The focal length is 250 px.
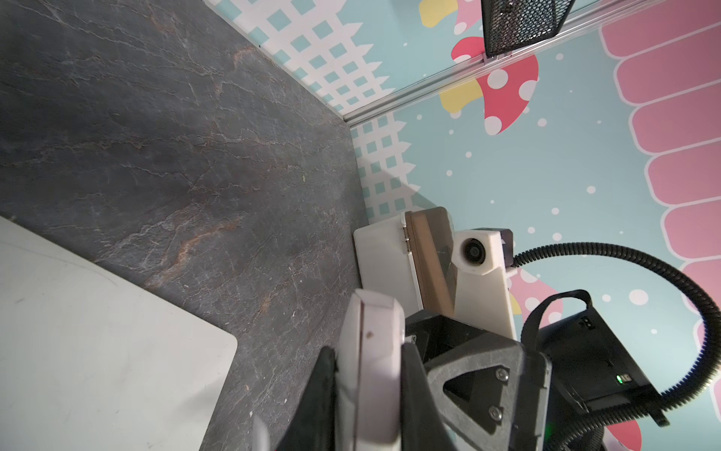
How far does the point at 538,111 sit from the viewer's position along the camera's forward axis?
2.015 feet

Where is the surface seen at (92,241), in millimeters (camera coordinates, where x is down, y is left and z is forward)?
(16, 197, 183)

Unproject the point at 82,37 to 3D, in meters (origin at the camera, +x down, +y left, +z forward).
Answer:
(-0.137, 0.229, 0.204)

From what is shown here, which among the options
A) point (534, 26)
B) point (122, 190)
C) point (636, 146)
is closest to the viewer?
point (122, 190)

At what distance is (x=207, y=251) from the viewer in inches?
10.26

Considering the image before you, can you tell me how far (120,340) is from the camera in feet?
0.57

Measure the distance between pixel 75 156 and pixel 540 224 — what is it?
0.76 metres

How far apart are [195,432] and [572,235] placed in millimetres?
735

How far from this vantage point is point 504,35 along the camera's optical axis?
0.32m

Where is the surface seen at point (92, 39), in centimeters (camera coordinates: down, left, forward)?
(-14.0, 22.7, 21.0)

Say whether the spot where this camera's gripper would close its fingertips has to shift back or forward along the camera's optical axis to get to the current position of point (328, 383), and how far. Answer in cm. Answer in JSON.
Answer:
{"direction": "back", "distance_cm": 1.9}

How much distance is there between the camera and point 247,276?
0.985ft

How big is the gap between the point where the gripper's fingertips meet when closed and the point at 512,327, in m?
0.12

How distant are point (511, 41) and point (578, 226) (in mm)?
450

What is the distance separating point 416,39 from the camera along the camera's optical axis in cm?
55.0

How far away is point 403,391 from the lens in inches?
2.79

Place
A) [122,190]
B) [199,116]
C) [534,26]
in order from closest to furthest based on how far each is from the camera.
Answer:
[122,190] < [199,116] < [534,26]

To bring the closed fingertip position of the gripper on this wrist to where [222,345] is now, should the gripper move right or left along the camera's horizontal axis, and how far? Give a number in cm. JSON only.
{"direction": "left", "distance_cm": 13.5}

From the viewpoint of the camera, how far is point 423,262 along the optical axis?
1.753ft

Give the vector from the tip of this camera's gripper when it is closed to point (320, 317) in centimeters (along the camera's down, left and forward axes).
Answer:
(10.0, 7.1, 31.9)

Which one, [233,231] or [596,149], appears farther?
[596,149]

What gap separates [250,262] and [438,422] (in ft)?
0.96

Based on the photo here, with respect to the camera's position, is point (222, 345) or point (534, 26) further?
point (534, 26)

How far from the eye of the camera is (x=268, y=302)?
31.9 cm

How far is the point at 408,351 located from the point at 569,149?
0.71m

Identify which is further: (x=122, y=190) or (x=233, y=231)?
(x=233, y=231)

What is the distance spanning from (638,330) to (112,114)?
2.982 ft
